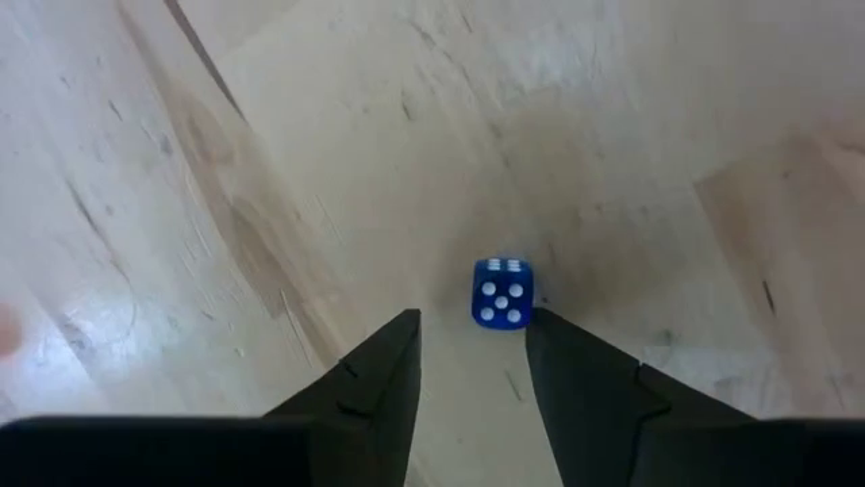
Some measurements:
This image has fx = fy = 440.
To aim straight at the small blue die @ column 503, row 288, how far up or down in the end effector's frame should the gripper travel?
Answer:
1.1 cm up
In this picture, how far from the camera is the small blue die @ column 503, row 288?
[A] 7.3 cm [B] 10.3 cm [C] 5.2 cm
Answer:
B
